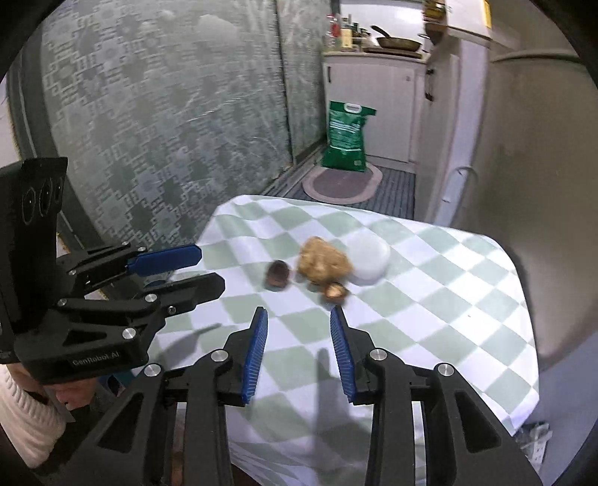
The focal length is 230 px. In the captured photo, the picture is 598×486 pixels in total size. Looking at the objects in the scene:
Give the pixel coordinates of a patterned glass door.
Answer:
(168, 112)

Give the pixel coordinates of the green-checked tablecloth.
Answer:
(449, 284)

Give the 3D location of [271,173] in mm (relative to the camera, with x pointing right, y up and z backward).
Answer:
(-118, 338, -937)

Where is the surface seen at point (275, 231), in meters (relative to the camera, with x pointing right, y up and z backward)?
(-0.023, 0.020, -0.224)

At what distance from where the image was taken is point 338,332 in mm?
99

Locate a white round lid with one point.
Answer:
[368,258]

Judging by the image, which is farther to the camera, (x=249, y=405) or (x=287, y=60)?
(x=287, y=60)

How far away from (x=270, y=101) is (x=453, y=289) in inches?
35.67

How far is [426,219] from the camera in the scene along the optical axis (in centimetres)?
52.8

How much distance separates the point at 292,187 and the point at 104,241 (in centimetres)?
89.2

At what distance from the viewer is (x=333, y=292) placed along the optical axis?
0.165m

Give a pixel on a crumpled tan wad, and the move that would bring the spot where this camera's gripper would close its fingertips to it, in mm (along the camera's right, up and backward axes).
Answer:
(323, 262), offset (18, 29, -47)

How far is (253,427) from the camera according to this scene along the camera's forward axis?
3.89 inches

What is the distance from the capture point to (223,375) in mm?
69

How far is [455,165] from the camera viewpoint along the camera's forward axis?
39.2 centimetres

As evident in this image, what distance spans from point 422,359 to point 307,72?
4.468 feet

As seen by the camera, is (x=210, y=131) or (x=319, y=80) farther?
(x=319, y=80)

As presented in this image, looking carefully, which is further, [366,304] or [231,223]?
[231,223]

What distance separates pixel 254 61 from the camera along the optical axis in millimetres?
590

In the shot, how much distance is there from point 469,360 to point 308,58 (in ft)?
4.624

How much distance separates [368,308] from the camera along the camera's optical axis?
157mm
